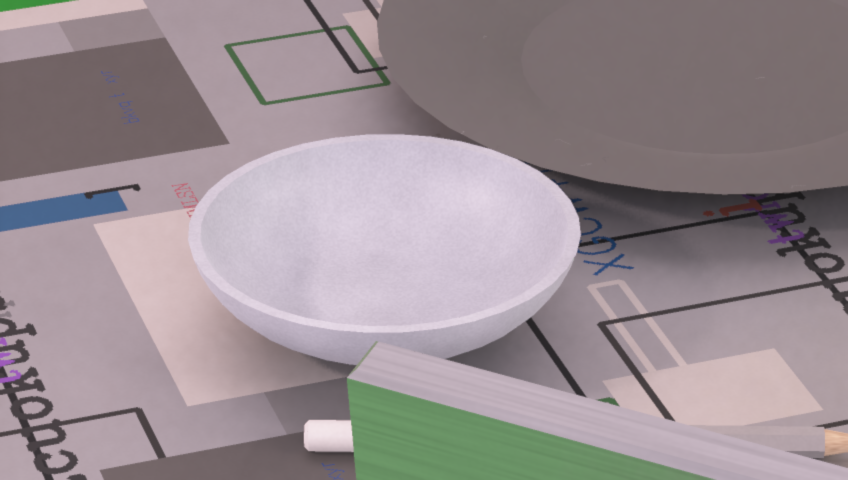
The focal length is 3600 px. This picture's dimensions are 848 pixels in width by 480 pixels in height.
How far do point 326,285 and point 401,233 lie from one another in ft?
0.10

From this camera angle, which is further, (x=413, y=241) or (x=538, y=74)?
(x=538, y=74)

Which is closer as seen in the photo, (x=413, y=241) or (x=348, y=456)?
(x=348, y=456)

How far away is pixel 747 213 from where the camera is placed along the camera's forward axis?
939 mm

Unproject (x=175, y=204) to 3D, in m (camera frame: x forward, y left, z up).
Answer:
(0.944, 0.065, 0.009)

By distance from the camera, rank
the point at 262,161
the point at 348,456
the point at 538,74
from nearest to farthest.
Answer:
the point at 348,456 → the point at 262,161 → the point at 538,74

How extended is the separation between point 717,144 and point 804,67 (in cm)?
5.2

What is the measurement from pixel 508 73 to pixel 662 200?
0.07 meters

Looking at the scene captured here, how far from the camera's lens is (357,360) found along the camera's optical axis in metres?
0.86

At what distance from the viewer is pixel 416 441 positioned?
45.6cm

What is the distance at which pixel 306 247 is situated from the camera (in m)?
0.91

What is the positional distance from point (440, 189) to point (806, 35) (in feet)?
0.48

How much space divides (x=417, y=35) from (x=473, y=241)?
10.3 cm

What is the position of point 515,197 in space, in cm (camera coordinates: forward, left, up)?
(91.1, -2.3, 1.1)

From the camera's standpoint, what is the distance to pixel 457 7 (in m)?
1.02

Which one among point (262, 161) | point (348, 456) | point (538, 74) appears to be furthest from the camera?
point (538, 74)

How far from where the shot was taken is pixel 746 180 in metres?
0.93

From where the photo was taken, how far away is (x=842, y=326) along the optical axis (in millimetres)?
891

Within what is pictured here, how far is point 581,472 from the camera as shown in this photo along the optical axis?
445mm

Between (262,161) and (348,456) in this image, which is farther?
(262,161)

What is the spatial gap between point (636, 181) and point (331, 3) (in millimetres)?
155

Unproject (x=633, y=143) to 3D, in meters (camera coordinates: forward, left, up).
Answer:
(0.963, -0.056, 0.026)

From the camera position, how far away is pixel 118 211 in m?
0.94
